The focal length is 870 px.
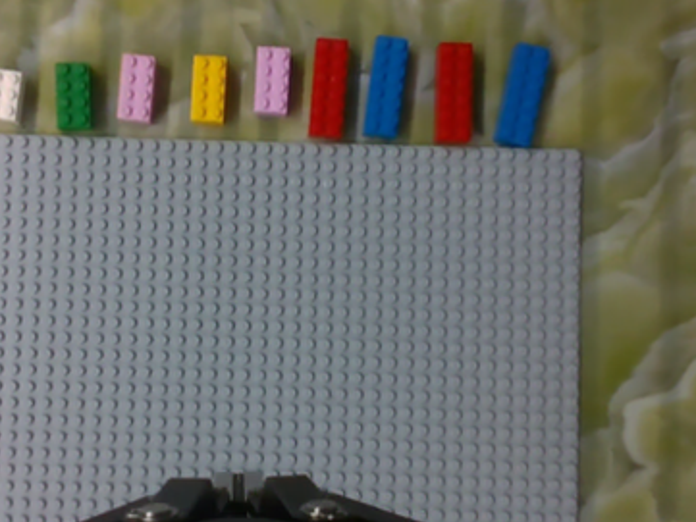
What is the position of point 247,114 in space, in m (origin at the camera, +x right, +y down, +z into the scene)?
(-0.049, -0.072, 0.424)

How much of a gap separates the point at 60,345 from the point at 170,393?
58 mm

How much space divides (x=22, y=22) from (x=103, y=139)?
0.071 m

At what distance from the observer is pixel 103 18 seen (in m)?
0.417

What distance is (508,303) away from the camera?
434 millimetres

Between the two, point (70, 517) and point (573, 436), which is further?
point (573, 436)

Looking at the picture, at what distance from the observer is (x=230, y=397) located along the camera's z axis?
0.416 meters

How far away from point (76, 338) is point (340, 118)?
165 mm

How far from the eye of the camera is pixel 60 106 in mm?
404

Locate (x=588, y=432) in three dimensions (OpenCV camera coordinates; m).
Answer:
(0.115, 0.083, 0.437)

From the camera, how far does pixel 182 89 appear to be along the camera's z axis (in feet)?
1.379

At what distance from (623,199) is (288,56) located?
0.585 ft

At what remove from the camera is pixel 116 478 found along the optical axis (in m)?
0.408

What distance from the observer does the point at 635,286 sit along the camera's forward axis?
443 millimetres

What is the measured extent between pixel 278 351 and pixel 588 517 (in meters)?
0.168

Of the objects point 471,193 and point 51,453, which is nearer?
point 51,453

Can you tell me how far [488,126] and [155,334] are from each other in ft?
0.632

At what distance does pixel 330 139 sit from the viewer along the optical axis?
42.7cm

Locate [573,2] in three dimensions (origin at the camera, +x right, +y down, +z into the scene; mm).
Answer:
(111, -128, 445)

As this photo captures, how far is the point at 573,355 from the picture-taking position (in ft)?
1.432

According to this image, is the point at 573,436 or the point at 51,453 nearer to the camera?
the point at 51,453
